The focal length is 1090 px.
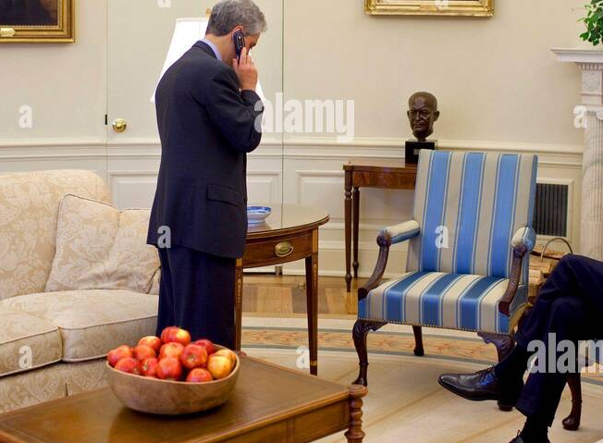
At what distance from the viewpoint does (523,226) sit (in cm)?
512

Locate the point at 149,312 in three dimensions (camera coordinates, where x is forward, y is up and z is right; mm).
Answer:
(4400, -362, -610)

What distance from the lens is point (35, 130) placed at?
716 centimetres

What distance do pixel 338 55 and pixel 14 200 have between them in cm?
305

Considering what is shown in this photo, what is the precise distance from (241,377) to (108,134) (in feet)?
13.2

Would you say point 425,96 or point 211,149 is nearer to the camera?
point 211,149

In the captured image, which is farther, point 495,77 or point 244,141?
point 495,77

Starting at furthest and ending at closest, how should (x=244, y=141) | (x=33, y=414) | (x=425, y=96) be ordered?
(x=425, y=96), (x=244, y=141), (x=33, y=414)

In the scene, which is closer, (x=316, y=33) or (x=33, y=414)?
(x=33, y=414)

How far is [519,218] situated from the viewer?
514cm

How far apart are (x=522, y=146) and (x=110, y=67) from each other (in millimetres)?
2722

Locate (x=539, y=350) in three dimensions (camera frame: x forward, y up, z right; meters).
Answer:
(4.11, -0.48, 0.89)

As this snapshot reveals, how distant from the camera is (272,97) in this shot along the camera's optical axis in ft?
23.5

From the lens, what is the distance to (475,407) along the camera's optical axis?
476 centimetres

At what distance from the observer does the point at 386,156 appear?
23.6ft

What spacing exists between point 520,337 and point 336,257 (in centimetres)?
315

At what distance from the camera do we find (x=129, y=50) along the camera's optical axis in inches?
280

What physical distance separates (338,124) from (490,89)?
1.03 metres

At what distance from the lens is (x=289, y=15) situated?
715 cm

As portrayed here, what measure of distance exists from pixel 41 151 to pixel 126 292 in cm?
285

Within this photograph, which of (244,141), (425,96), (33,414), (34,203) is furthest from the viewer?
(425,96)

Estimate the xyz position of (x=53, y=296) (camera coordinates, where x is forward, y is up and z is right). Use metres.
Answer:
(4.50, -0.31, -1.02)

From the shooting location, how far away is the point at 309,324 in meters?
4.95
